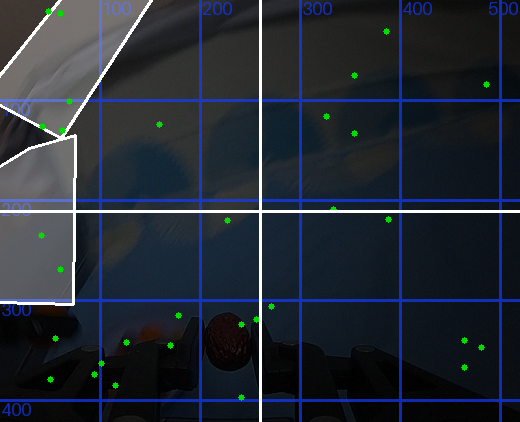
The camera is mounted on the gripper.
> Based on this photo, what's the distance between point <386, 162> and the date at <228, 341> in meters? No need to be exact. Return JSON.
{"estimate_m": 0.60}
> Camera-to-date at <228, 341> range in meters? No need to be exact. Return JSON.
{"estimate_m": 0.12}
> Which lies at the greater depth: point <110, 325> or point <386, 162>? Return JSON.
{"estimate": "point <386, 162>"}
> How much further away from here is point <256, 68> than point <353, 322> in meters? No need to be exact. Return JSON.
{"estimate_m": 0.33}
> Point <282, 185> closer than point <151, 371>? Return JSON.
{"estimate": false}
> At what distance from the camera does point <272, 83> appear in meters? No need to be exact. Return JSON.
{"estimate_m": 0.69}
